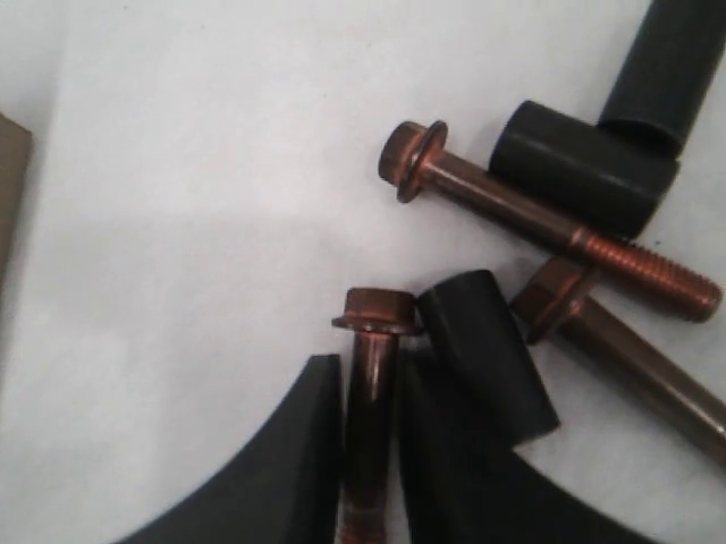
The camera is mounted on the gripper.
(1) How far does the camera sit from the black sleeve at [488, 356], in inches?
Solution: Somewhere near 4.0 in.
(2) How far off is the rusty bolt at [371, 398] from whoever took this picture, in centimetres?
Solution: 10.8 cm or so.
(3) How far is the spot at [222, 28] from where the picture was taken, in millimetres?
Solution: Looks like 150 mm.
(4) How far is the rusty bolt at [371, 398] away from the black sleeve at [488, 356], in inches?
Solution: Around 0.9 in.
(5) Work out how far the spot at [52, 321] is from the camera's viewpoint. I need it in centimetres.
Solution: I'd say 14.1 cm.
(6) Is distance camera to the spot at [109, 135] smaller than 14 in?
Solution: yes
